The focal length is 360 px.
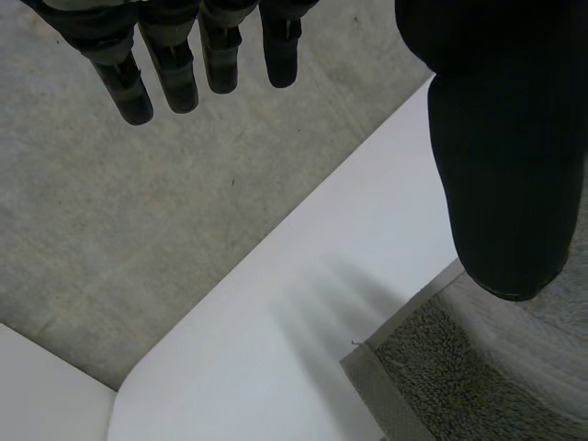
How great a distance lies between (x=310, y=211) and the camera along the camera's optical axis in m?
0.532

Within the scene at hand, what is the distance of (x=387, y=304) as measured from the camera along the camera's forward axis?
0.289 metres

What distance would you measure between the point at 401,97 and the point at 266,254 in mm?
345

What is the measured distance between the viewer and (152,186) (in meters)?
0.513

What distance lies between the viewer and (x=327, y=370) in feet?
0.923

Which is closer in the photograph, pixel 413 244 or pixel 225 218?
pixel 413 244

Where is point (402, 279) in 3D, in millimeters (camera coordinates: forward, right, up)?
(298, 89, -47)

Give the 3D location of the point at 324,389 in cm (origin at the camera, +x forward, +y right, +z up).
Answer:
(27.0, 2.2, -12.5)

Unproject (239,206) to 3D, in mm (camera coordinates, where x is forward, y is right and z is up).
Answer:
(560, -86, 27)

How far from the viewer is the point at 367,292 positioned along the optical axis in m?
0.317

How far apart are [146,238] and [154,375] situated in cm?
19.1

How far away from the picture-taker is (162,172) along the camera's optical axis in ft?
1.682

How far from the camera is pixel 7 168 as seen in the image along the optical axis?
0.452 metres

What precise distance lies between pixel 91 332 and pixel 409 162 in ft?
1.677

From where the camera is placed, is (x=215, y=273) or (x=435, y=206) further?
(x=215, y=273)

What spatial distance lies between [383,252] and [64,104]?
433 mm

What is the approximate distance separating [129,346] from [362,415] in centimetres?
44.6

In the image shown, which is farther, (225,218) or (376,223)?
(225,218)

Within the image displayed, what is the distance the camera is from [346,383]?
259 mm

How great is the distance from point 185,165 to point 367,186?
261 millimetres

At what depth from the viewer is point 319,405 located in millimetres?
262
